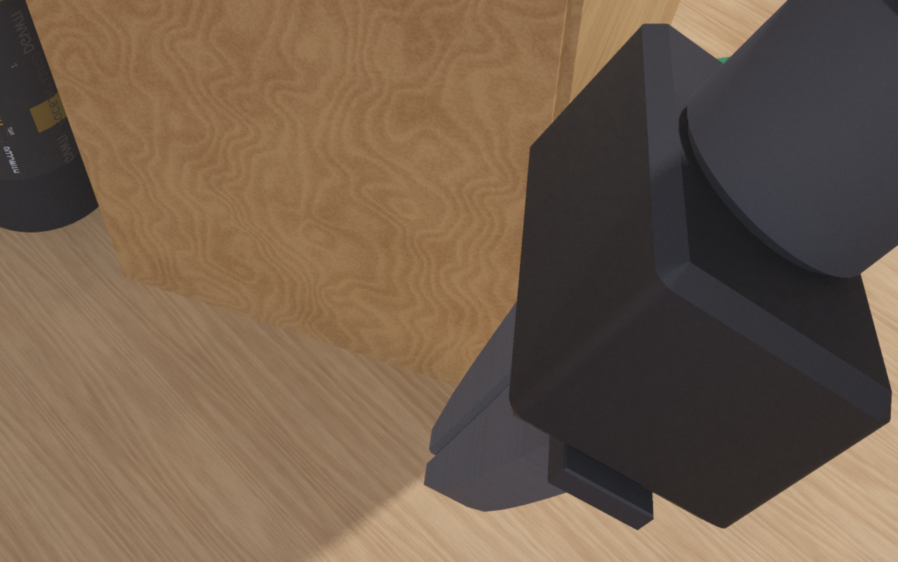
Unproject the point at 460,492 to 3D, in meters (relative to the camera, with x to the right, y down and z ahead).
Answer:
(0.003, 0.052, 0.276)

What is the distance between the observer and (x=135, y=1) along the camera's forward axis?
15.86 inches

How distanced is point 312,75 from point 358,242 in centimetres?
8.9

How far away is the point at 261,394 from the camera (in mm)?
523

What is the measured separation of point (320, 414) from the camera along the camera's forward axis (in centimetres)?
51.7

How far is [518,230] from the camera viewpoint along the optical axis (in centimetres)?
42.4

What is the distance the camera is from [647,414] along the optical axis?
21.1 cm

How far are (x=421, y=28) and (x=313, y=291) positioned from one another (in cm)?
17.7

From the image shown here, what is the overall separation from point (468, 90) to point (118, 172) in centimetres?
19.0

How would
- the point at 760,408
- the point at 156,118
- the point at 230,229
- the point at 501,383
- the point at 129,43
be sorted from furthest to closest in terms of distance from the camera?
the point at 230,229 > the point at 156,118 > the point at 129,43 > the point at 501,383 > the point at 760,408

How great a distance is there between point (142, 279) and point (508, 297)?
0.203 metres

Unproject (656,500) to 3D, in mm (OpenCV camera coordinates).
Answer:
(91, 96, 494)

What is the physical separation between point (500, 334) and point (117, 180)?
0.265 m

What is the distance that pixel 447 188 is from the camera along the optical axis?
16.55 inches

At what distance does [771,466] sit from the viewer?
21.7cm

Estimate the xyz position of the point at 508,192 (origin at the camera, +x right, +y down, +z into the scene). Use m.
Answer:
(0.022, -0.032, 0.410)

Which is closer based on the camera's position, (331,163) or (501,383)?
(501,383)

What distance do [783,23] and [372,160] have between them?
0.772 feet

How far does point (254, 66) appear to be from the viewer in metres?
0.407

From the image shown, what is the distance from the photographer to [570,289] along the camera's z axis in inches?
8.57

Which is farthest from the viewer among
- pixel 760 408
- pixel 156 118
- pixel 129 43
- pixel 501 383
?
pixel 156 118

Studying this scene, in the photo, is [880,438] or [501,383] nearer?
[501,383]

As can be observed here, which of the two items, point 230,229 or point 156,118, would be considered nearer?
point 156,118
